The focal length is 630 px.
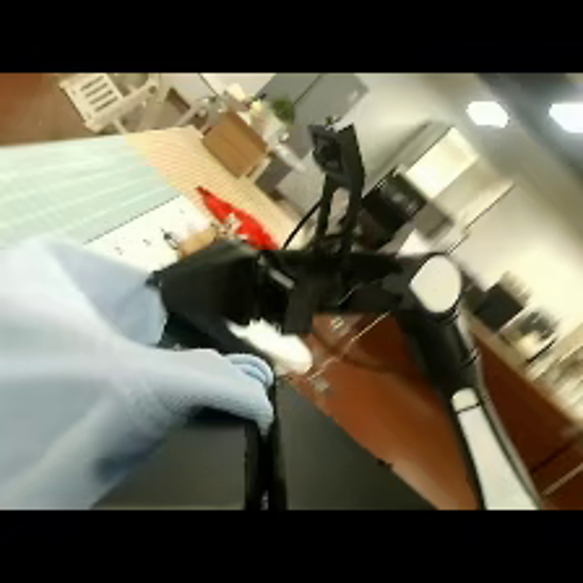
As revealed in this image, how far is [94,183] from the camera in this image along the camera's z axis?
1.415m

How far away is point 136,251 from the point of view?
131.7 cm

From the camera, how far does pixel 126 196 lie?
1.494 metres

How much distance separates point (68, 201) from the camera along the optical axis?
1.253m

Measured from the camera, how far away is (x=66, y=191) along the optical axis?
1277 mm

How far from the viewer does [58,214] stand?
3.880ft

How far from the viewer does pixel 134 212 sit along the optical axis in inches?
57.47

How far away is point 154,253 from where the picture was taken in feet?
4.513

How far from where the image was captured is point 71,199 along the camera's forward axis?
4.170 feet
